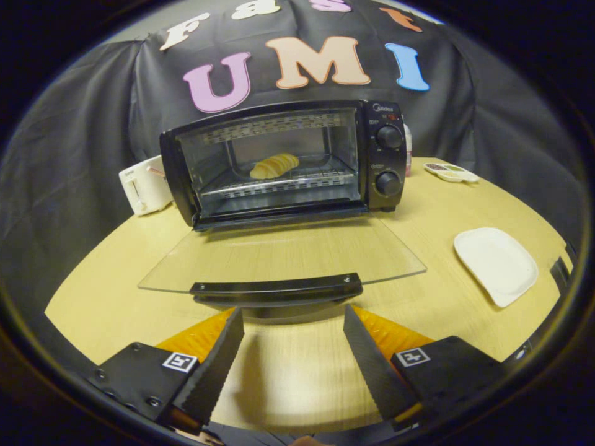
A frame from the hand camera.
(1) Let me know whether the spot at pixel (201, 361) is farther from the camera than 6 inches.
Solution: No.
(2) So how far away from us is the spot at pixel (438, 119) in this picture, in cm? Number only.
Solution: 59.8
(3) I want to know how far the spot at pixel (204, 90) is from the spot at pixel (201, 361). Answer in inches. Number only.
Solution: 36.8
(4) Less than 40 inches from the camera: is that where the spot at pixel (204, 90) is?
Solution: Yes.
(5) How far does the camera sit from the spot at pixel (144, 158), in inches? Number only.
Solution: 29.4
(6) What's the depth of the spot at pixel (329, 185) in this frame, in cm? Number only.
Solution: 31.4
